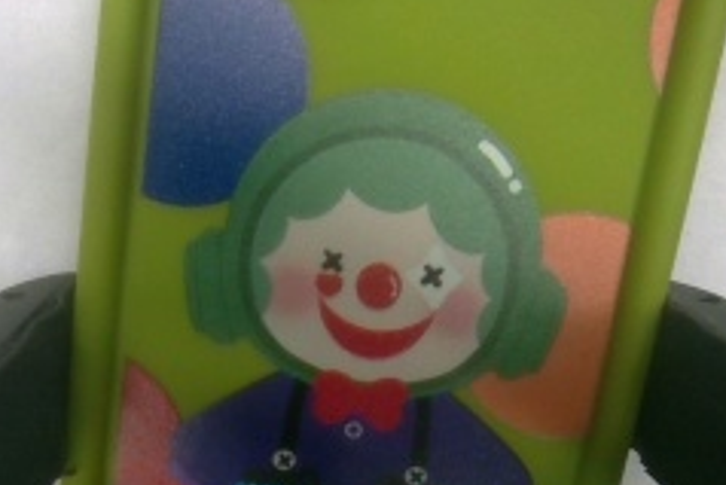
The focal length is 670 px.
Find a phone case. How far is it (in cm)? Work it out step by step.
Location: (401, 117)
Edge pixels: (82, 231), (666, 279)
Apparent span = √((666 - 82)² + (279 - 231)²) = 586 px
Real span ≈ 6.9 cm
Depth = focal length · real span / apparent span = 670 · 6.9 / 586 = 7.9 cm
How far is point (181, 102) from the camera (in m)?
0.08
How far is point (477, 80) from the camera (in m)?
0.07
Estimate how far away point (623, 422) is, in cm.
8.0
